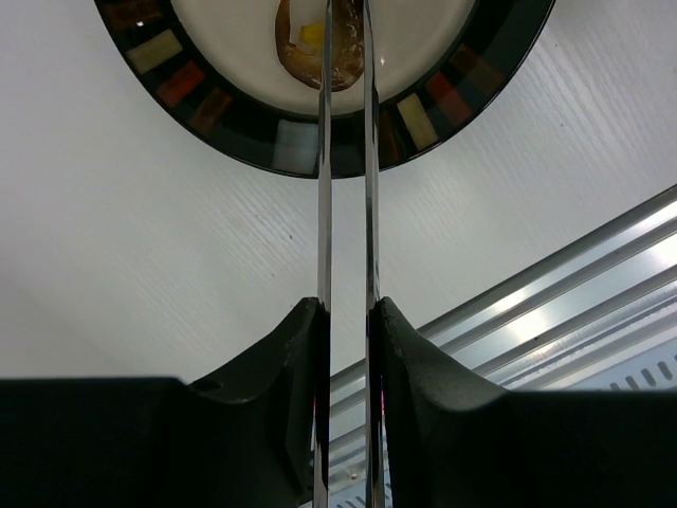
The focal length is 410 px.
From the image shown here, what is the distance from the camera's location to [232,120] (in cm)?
22.2

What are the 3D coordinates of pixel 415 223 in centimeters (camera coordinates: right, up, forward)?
(4.5, 1.9, 25.9)

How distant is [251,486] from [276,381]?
2.6 centimetres

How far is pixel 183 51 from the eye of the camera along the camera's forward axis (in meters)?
0.21

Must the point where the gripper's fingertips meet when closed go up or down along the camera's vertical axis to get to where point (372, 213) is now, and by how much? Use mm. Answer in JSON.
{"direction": "up", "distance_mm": 44}

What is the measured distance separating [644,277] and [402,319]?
0.22 metres

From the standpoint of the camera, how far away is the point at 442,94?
20.8cm

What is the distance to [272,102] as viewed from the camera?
224 mm

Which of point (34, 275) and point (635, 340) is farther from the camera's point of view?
point (34, 275)

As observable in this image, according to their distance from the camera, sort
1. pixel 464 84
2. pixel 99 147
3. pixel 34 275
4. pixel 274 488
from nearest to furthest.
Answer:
pixel 274 488 → pixel 464 84 → pixel 99 147 → pixel 34 275

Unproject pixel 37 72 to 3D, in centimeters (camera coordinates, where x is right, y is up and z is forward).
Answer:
(-18.3, 10.9, 24.4)

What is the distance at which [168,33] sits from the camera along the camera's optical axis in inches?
8.31

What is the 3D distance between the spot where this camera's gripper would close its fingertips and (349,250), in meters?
0.12

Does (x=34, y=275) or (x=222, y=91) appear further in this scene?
(x=34, y=275)

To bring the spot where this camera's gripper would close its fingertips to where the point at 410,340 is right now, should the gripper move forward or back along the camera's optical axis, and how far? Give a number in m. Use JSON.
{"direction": "back", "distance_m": 0.046}

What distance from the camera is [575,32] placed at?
8.18 inches

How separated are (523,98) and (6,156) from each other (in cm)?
32.2

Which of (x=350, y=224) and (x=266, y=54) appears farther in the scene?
(x=350, y=224)

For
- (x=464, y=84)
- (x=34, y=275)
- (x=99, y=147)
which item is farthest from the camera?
(x=34, y=275)

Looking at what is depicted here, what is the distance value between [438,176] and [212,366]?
224 mm

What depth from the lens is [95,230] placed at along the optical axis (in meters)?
0.28

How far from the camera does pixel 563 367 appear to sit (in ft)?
0.95

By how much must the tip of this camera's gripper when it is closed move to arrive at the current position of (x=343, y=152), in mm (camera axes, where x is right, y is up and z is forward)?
(-1, 74, 74)

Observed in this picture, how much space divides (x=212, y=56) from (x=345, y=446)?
30.1cm

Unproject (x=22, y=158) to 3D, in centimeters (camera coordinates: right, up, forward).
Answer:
(-21.0, 6.3, 26.8)

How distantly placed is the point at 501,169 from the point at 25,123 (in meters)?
0.29

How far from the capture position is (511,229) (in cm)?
25.4
